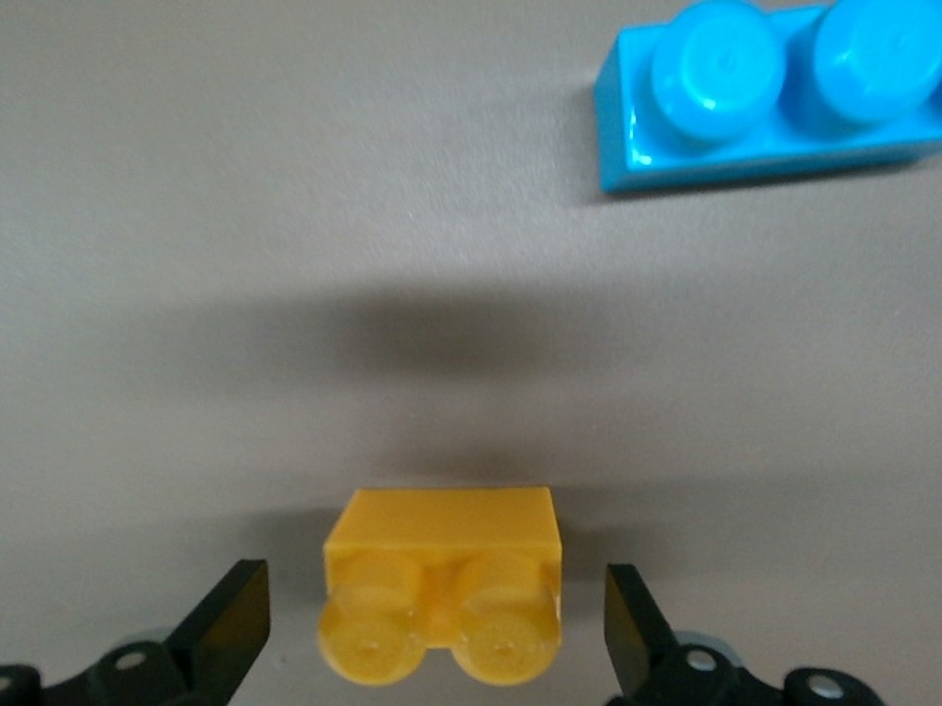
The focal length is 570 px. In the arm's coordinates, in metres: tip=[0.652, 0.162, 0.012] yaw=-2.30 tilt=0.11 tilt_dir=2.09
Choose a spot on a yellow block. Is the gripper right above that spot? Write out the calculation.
Yellow block: pixel (457, 569)
Going straight down, the gripper lands at: (439, 574)
Gap right in the picture ≈ 0.006 m
Gap up in the picture ≈ 0.008 m
Picture right, in the arm's axes = (cos(yaw), sin(yaw)) = (cos(-2.30), sin(-2.30)) = (-0.666, -0.746)
Picture up, in the arm's axes = (-sin(yaw), cos(yaw)) = (0.746, -0.666)
Move = gap right × picture right + gap up × picture up = 0.006 × (-0.666, -0.746) + 0.008 × (0.746, -0.666) = (0.002, -0.010) m
New position = tip + move = (0.652, 0.162) + (0.002, -0.010) = (0.654, 0.152) m
Distance to move = √(0.002² + (-0.010)²) = 0.010 m
Lined up (within 0.02 m)? 0.010 < 0.02, so yes
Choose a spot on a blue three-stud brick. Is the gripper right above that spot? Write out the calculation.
Blue three-stud brick: pixel (730, 91)
Going straight down, the gripper lands at: (439, 574)
Gap right in the picture ≈ 0.065 m
Gap up in the picture ≈ 0.122 m
Picture right, in the arm's axes = (cos(yaw), sin(yaw)) = (cos(-2.30), sin(-2.30)) = (-0.666, -0.746)
Picture up, in the arm's axes = (-sin(yaw), cos(yaw)) = (0.746, -0.666)
Move = gap right × picture right + gap up × picture up = 0.065 × (-0.666, -0.746) + 0.122 × (0.746, -0.666) = (0.048, -0.130) m
New position = tip + move = (0.652, 0.162) + (0.048, -0.130) = (0.700, 0.032) m
Distance to move = √(0.048² + (-0.130)²) = 0.139 m
Lined up (within 0.02 m)? 0.139 ≥ 0.02, so no
